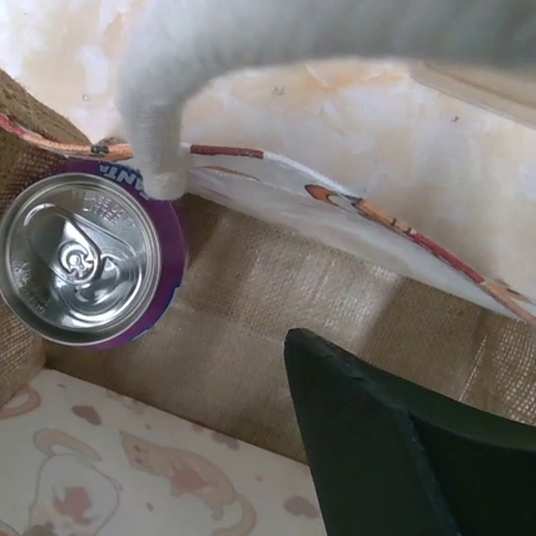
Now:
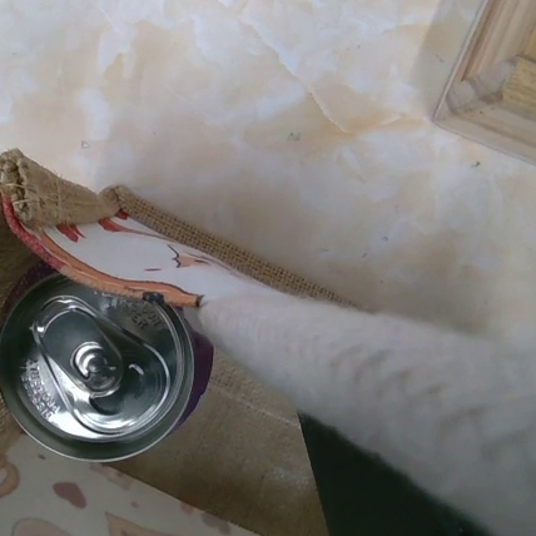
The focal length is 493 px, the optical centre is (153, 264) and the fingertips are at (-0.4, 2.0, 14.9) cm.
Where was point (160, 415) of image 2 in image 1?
[135, 302]
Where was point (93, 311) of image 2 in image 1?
[72, 214]
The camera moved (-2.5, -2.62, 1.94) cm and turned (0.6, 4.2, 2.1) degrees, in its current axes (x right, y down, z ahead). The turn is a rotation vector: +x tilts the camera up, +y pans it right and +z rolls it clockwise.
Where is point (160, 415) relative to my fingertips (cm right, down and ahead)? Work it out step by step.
Match in image 1: (135, 302)
Lens distortion: small
Corrected for the turn = (135, 302) rotated by (-0.6, -4.2, -2.1) degrees = (100, 309)
Parallax in y = 309 - 415 = -106 px
Pixels from centre = 309 - 264 = 45 px
Depth = (focal length * move down - pixels from centre * move ahead) / parallax = (493 * (-2.62) - 45 * 1.94) / (-106) = (-1291.66 - 87.3) / (-106) = -1378.96 / (-106) = 13.0 cm
Right of the camera = (x - centre x) * depth / focal length = (160 - 153) * 13.0 / 493 = 0.2 cm
Down from the camera = (y - centre y) * depth / focal length = (415 - 264) * 13.0 / 493 = 4.0 cm
Offset = (right, down, depth) - fingertips = (0.2, 4.0, 13.0) - (-0.4, 2.0, 14.9) = (0.6, 2.0, -1.9) cm
Between the fingers? maybe
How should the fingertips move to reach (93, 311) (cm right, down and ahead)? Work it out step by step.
Match in image 1: (72, 214)
Lens distortion: small
Corrected for the turn = (72, 214) rotated by (-0.6, -4.2, -2.1) degrees = (33, 222)
Parallax in y = 222 - 311 = -89 px
Pixels from centre = 222 - 264 = -42 px
Depth = (focal length * move down - pixels from centre * move ahead) / parallax = (493 * (-2.62) - (-42) * 1.94) / (-89) = (-1291.66 - (-81.48)) / (-89) = -1210.18 / (-89) = 13.6 cm
Right of the camera = (x - centre x) * depth / focal length = (93 - 153) * 13.6 / 493 = -1.7 cm
Down from the camera = (y - centre y) * depth / focal length = (311 - 264) * 13.6 / 493 = 1.3 cm
Offset = (right, down, depth) - fingertips = (-1.7, 1.3, 13.6) - (-0.4, 2.0, 14.9) = (-1.3, -0.7, -1.3) cm
Between the fingers? maybe
